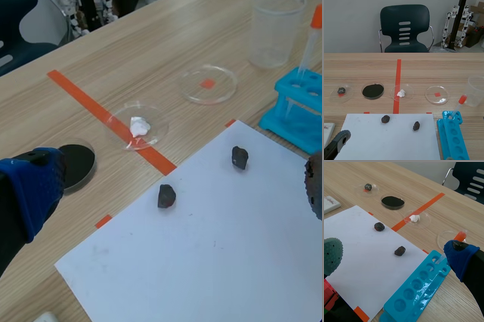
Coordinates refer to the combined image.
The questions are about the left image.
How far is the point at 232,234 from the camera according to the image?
313mm

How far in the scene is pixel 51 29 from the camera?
62.17 inches

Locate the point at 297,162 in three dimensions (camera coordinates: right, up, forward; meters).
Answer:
(0.168, -0.002, 0.365)

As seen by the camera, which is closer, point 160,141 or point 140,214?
point 140,214

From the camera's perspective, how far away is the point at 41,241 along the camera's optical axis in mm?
325

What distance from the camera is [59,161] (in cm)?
11.0

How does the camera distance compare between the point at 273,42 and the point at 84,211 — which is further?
the point at 273,42

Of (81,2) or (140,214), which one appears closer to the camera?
(140,214)

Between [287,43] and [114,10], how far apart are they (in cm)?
165.1

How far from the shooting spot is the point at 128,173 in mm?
375

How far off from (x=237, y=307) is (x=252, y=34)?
0.40m

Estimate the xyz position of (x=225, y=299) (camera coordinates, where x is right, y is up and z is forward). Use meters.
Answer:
(0.060, -0.128, 0.273)

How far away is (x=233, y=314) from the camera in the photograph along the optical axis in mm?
264

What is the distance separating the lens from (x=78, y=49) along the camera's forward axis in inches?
22.87

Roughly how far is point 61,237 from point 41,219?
24.5 centimetres

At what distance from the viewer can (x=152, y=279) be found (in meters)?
0.29

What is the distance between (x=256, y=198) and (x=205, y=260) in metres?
0.10
